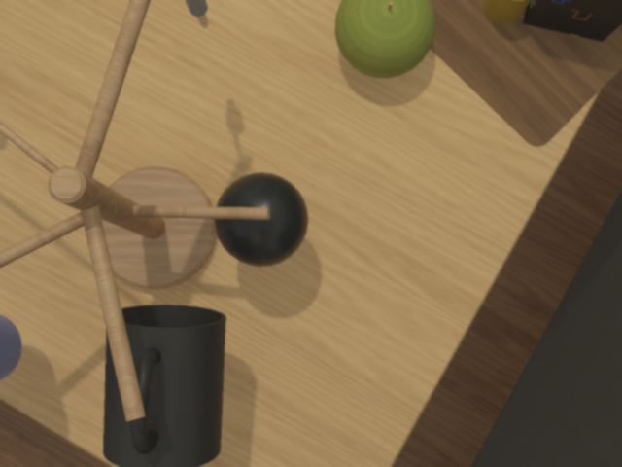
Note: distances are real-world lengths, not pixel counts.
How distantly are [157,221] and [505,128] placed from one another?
295 millimetres

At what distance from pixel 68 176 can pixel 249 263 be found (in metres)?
0.160

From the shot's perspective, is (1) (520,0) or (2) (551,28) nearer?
(1) (520,0)

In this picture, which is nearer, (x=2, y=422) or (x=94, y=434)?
(x=94, y=434)

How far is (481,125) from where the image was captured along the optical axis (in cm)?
62.0

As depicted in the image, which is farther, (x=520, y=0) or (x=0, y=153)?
(x=0, y=153)

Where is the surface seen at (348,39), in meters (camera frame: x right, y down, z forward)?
(0.029, -0.148, 0.568)

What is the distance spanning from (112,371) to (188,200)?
18.0 centimetres

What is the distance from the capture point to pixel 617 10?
1.848ft

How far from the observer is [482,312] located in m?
1.431

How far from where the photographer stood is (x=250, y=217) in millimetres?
474

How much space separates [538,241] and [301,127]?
946mm

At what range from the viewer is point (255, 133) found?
0.619 metres

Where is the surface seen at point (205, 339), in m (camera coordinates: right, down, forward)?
(-0.065, 0.065, 0.459)

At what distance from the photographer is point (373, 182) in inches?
24.22

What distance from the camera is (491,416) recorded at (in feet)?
4.634

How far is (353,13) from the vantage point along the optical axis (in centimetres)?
56.0
